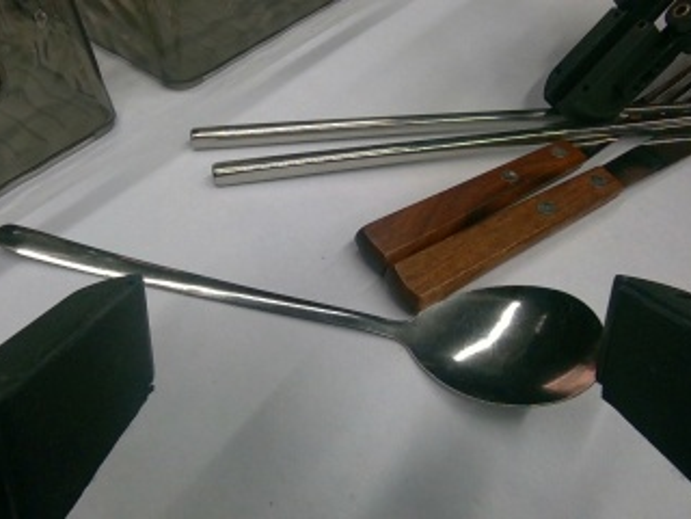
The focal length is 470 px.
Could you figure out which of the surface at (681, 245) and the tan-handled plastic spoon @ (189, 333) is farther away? This photo doesn't show any tan-handled plastic spoon.
Give the pixel coordinates of a spoon. (504, 342)
